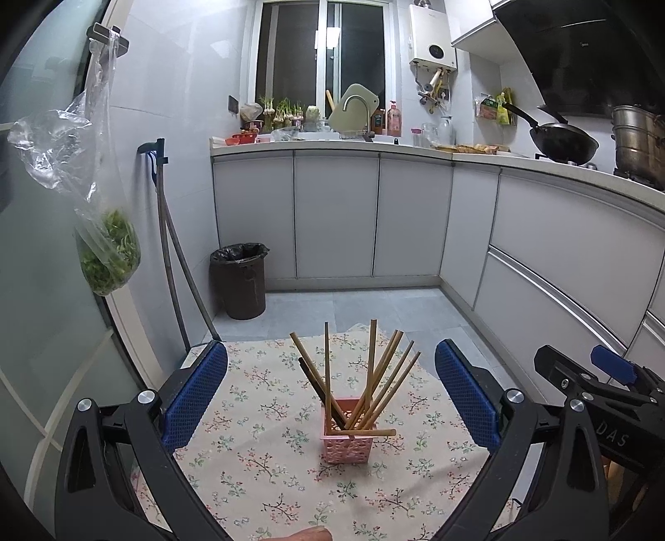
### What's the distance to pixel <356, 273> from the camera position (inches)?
Approximately 53.6 inches.

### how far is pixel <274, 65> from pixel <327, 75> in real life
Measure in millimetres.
That's roughly 412 millimetres.

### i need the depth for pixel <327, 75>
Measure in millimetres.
Estimated at 1474 millimetres.

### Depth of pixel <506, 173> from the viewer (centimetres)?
75.2 centimetres or so.

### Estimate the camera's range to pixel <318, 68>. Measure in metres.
It's roughly 1.426 metres from the lens.

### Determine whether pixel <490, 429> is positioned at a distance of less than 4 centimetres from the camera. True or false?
false

